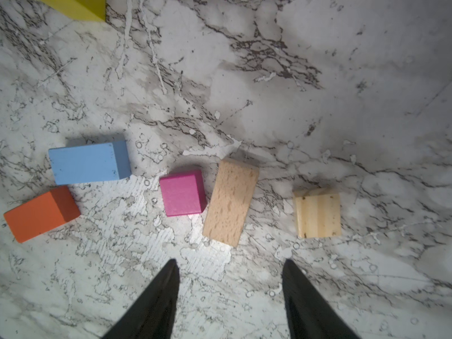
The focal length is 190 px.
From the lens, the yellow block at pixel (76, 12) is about 136 millimeters away.
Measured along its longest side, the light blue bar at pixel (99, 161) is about 63 millimeters.
